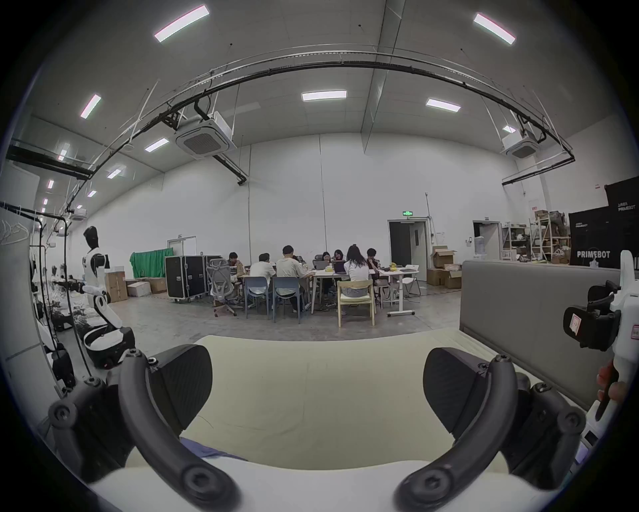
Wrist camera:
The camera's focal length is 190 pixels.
Operator: What is the distance between the point at (435, 280) and the point at (230, 339), measured point to point?
[A] 19 feet
[B] 14 feet
Robot: A
Operator: Is the point at (204, 305) nearer than 7 feet to the camera or not?
[A] Yes
[B] No
Robot: B
Operator: Straight-line distance, the point at (304, 106) to the point at (263, 140)?
[A] 7 feet
[B] 16 feet
Robot: A
